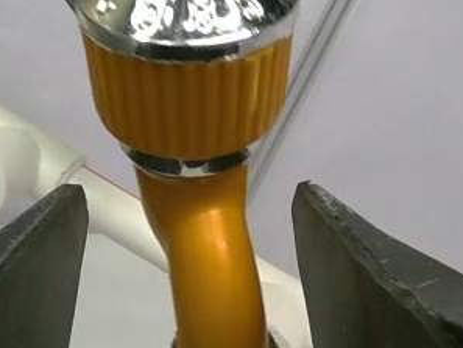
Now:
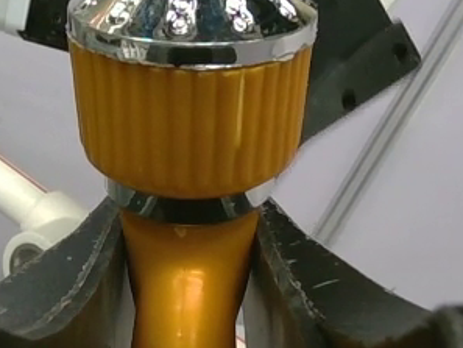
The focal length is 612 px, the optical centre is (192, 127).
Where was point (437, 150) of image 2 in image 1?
[366, 56]
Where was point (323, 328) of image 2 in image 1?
on the gripper
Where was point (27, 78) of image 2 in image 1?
out of view
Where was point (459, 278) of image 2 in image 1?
[391, 175]
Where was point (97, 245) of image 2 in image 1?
on the gripper
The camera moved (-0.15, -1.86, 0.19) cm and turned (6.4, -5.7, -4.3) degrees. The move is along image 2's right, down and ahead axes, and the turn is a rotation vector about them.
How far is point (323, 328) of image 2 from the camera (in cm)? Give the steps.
In image 1: it moves with the camera, so can't triangulate
Depth by eye ≈ 6.5 cm
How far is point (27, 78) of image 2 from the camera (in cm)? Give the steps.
In image 1: out of view, so can't triangulate
Depth by eye ≈ 87.1 cm
